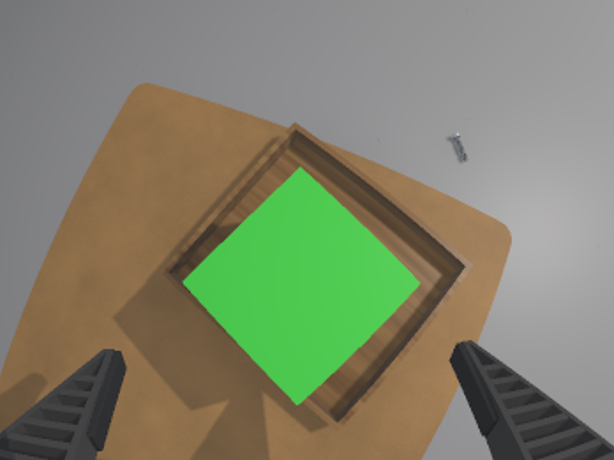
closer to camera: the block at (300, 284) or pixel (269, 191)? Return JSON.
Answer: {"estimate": "block at (300, 284)"}
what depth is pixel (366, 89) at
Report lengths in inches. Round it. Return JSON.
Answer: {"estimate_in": 9}
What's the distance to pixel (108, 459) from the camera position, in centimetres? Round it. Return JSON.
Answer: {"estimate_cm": 18}
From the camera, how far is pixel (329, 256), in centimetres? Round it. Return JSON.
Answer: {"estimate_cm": 14}
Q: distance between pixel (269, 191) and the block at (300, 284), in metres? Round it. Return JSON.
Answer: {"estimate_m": 0.09}
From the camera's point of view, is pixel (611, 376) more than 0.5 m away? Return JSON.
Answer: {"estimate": false}
